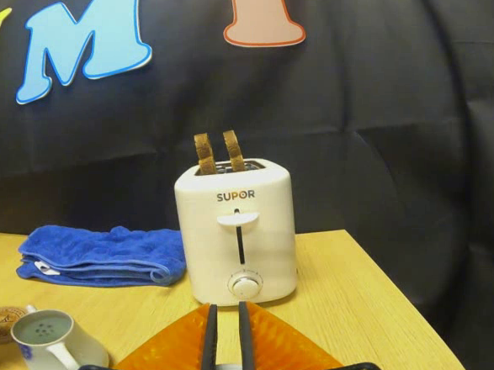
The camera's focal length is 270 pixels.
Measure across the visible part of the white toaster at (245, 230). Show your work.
Real span ≈ 11.4 cm
Opposite edges: (181, 238), (293, 225)
Span in the image = √((293 − 181)² + (238 − 225)²) = 113 px
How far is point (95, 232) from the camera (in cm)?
51.7
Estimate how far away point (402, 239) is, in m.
0.447
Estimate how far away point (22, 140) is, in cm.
47.6
